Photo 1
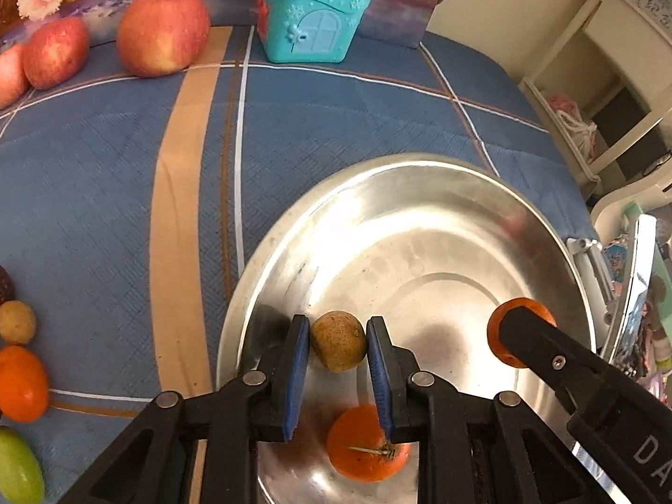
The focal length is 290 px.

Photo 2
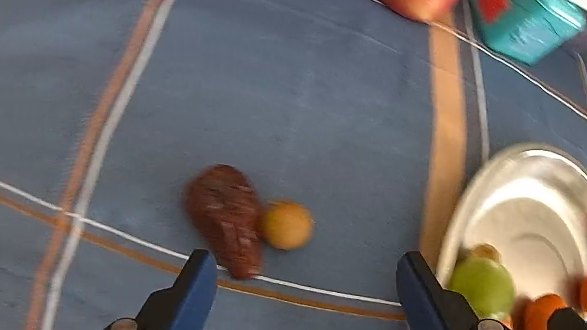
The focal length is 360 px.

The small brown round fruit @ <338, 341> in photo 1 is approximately one inch in width.
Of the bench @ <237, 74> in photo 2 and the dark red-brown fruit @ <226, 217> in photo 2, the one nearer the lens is the dark red-brown fruit.
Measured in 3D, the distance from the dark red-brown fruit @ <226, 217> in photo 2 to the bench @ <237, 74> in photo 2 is four inches.
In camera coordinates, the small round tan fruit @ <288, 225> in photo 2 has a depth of seven inches.
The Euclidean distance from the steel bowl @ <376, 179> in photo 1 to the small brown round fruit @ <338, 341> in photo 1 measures three inches.
